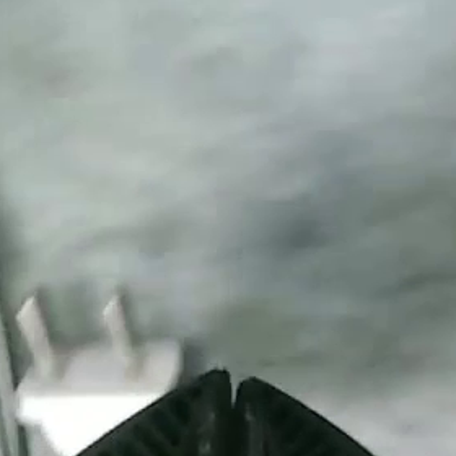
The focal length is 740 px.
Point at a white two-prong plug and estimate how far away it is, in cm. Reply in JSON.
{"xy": [78, 391], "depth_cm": 13.4}
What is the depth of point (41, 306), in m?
0.132
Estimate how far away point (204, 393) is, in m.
0.118
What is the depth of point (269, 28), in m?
0.103
